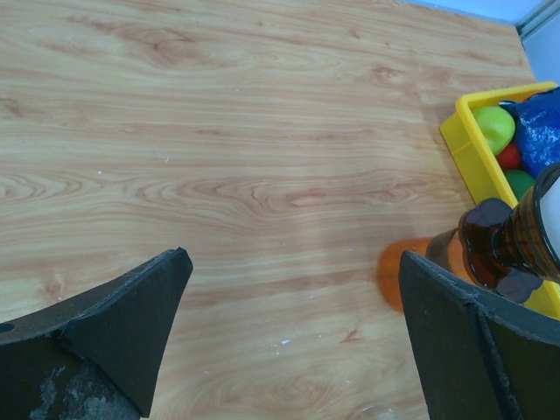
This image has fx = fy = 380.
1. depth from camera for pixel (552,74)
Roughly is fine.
about 74 cm
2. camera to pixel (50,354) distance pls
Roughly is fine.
about 7 cm
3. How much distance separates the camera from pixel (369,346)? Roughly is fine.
about 40 cm
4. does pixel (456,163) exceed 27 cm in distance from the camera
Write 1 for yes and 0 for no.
1
